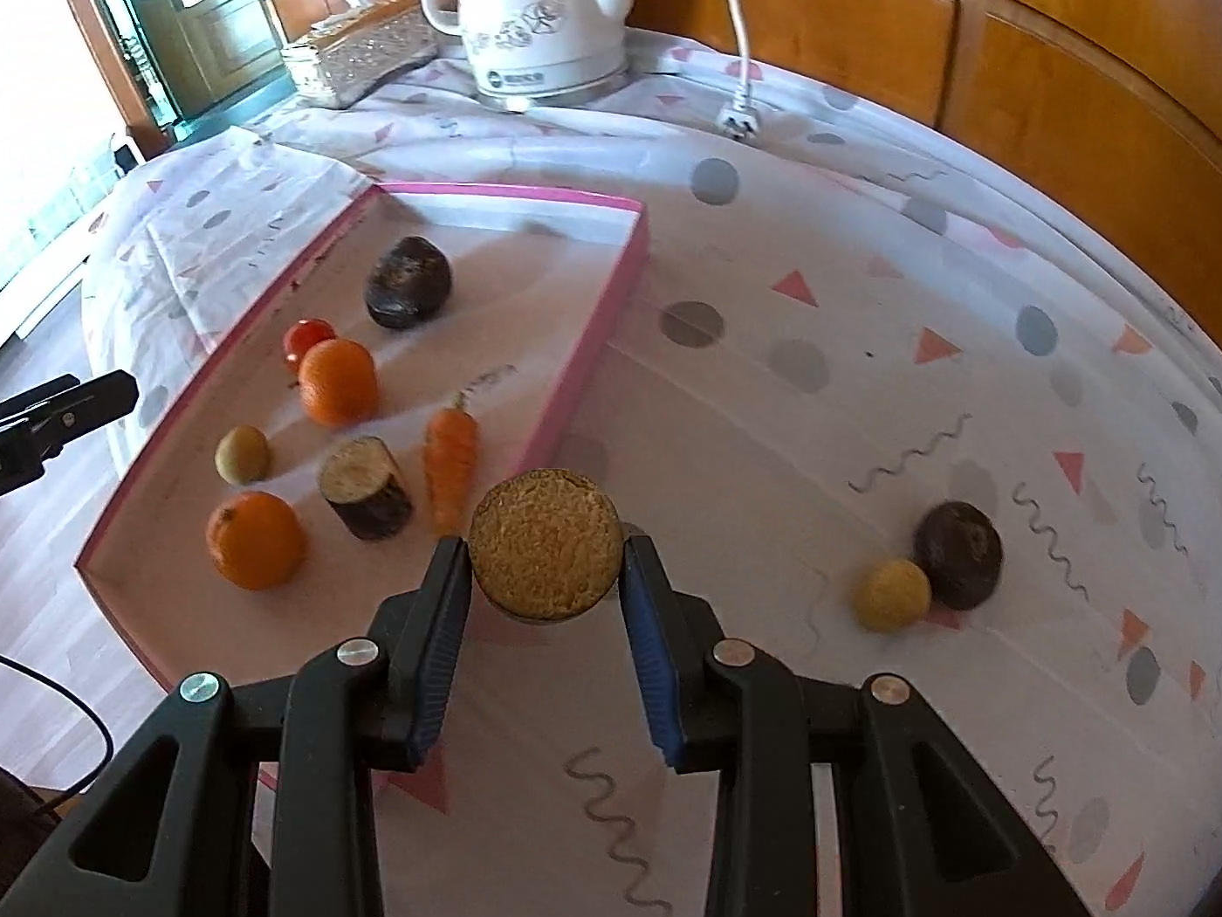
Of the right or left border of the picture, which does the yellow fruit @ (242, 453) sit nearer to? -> Left
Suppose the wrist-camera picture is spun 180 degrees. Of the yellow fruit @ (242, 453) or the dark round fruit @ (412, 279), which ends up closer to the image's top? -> The yellow fruit
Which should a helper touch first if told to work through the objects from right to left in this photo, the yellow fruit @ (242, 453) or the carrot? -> The carrot
